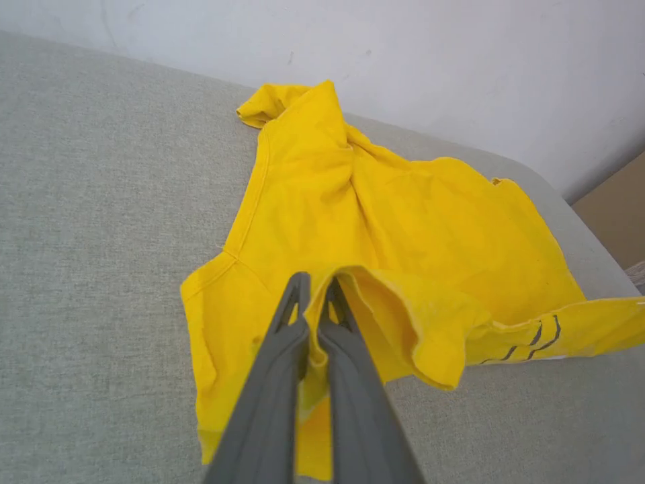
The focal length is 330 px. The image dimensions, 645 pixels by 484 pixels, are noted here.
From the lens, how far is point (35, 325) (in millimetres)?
170

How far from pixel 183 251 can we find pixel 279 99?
200mm

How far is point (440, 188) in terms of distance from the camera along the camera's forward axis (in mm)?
358

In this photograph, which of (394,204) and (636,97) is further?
(636,97)

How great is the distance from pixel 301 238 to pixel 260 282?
0.156ft

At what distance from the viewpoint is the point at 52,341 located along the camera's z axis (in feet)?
0.557

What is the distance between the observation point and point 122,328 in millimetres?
185

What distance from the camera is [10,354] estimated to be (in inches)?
6.32

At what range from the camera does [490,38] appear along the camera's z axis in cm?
56.8

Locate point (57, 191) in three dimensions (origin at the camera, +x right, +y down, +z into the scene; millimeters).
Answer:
(-176, -34, 217)

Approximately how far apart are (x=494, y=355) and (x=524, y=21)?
1.952 feet

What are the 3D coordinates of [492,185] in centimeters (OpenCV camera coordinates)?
(20.7, -6.9, 40.4)

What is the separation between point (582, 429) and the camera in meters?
0.295

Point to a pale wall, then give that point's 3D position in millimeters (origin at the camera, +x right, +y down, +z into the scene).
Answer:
[433, 60], at (197, -322, 579)

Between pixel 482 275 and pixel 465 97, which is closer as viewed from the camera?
pixel 482 275

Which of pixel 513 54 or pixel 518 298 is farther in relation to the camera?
pixel 513 54

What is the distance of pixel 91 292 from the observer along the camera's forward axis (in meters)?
0.188

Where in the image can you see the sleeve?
[315, 289]
